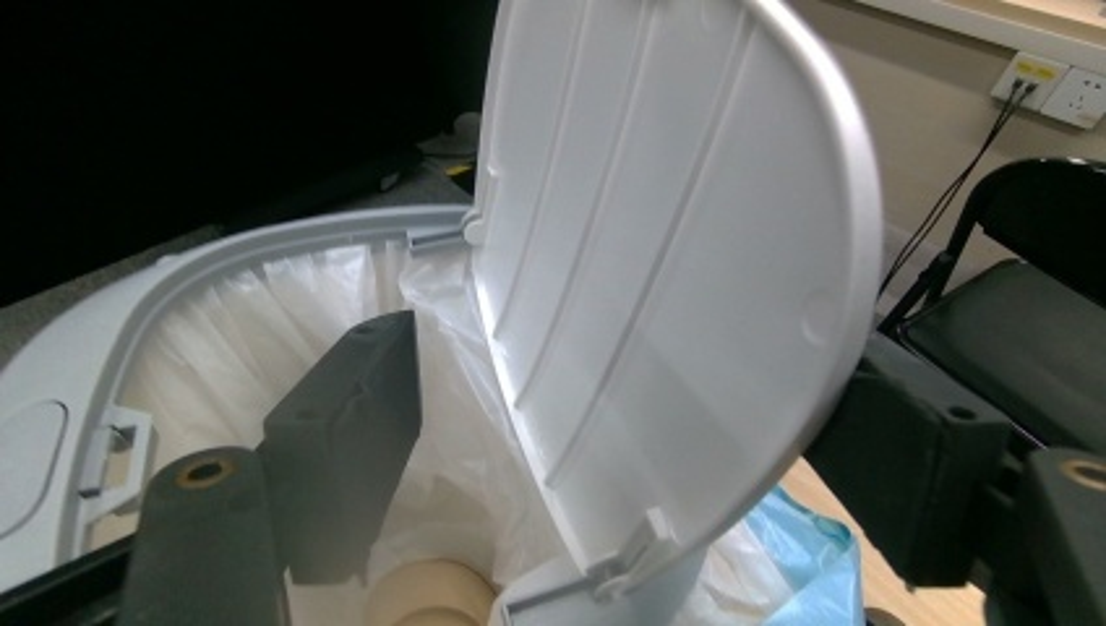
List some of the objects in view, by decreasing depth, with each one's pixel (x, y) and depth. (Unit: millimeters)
1. white power socket: [1044, 74]; 1032 mm
2. black folding chair: [1026, 335]; 897 mm
3. white plastic trash bag: [209, 371]; 216 mm
4. white trash can: [656, 288]; 127 mm

